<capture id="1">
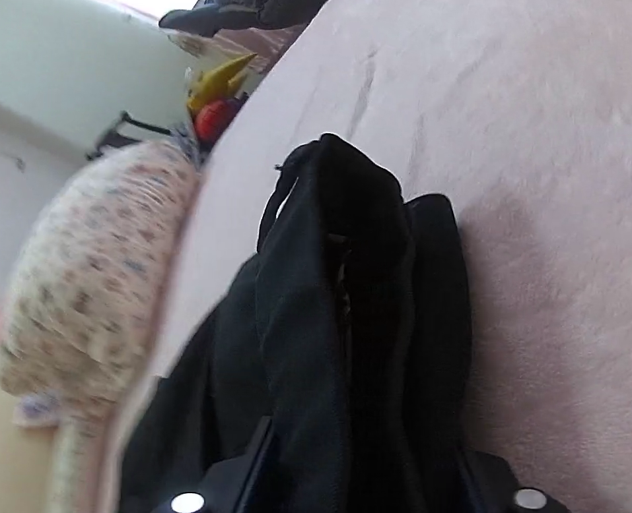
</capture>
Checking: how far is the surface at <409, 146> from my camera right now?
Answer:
22.3 centimeters
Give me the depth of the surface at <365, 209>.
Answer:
12.5 centimeters
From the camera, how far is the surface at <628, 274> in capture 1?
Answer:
8.6 centimeters
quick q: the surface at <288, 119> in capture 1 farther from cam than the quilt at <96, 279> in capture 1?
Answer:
No
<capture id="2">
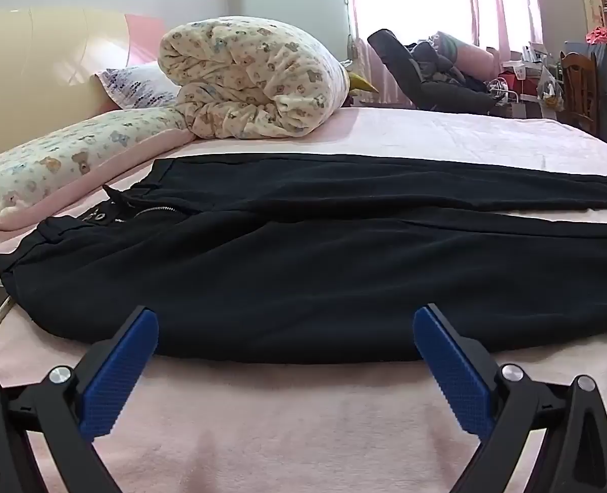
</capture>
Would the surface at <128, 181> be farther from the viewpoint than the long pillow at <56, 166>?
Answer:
Yes
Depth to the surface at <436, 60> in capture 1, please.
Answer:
24.3 centimeters
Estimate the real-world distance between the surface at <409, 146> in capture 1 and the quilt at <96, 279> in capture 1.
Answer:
64.0 centimeters
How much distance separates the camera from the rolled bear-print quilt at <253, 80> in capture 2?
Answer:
70.1 centimeters
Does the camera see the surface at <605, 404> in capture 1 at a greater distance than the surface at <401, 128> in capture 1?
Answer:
No
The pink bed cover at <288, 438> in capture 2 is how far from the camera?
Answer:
12.2 centimeters
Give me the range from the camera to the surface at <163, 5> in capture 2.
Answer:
123.5 centimeters
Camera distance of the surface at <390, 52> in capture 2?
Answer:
149.2 centimeters
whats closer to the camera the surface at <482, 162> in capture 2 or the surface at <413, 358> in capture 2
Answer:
The surface at <413, 358> in capture 2
